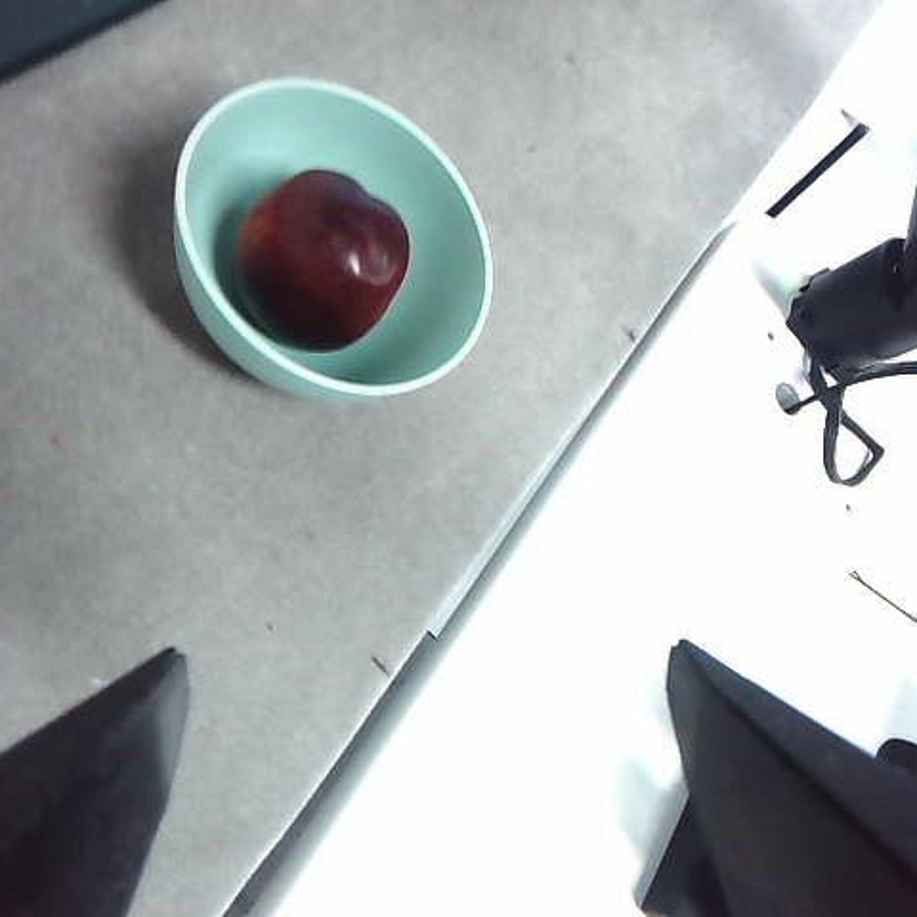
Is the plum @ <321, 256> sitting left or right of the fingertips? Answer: Left.
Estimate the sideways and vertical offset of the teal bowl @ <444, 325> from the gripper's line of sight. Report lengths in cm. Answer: Right by 0.4 centimetres, then up by 0.1 centimetres.
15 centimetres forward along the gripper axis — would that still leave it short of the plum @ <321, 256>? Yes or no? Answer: Yes.
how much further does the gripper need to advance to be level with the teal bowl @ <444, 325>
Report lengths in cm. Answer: 23.2 centimetres.
